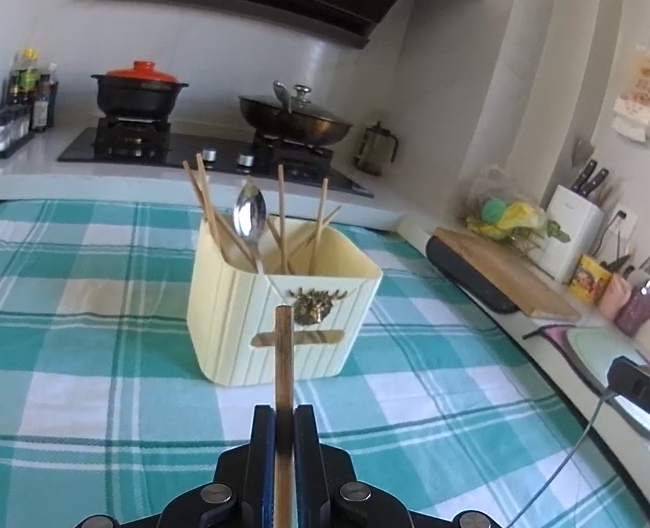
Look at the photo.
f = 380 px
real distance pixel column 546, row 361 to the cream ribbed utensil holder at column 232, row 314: 52 cm
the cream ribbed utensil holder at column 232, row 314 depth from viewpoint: 31 cm
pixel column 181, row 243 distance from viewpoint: 57 cm
